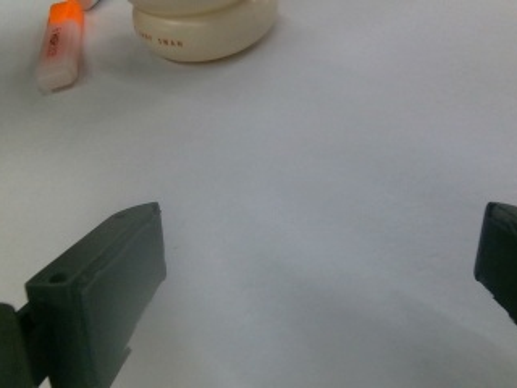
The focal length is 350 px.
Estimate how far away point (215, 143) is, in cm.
18.7
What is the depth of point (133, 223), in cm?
8.2
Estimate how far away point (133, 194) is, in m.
0.172
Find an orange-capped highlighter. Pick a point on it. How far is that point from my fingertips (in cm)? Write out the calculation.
Where the fingertips would meet: pixel (314, 220), depth ~ 11.2 cm
Orange-capped highlighter: pixel (60, 52), depth ~ 24.0 cm
Forward = object depth - fingertip depth = 24.0 - 11.2 = 12.8 cm
Right of the fingertips ~ -16.5 cm
Down from the fingertips ~ -10.6 cm
Straight-line distance = sqrt(forward**2 + right**2 + down**2) = sqrt(12.8**2 + (-16.5)**2 + (-10.6)**2) = 23.4 cm
